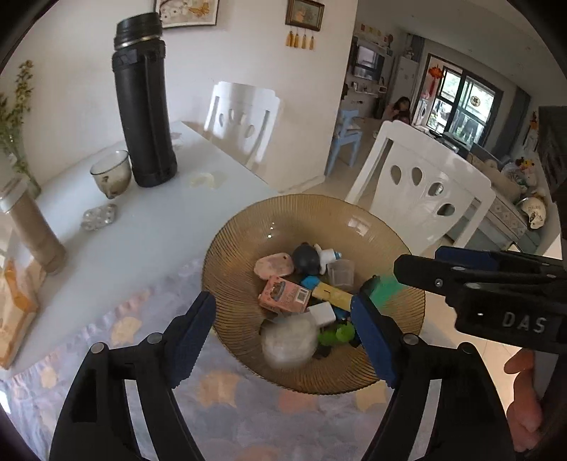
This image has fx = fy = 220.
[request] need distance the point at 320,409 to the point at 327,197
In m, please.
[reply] 0.289 m
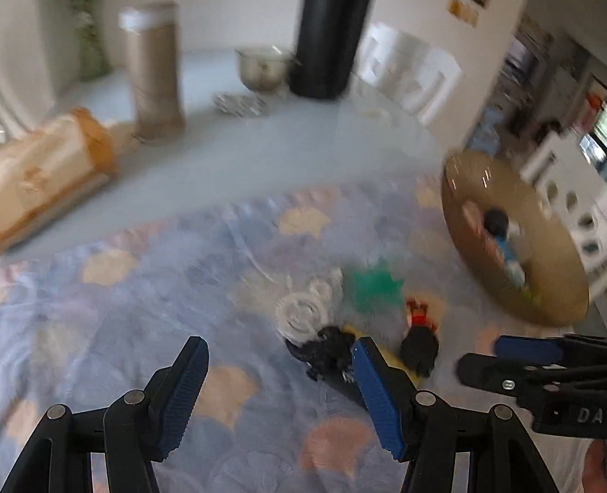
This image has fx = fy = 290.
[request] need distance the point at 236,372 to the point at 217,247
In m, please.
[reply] 0.112 m
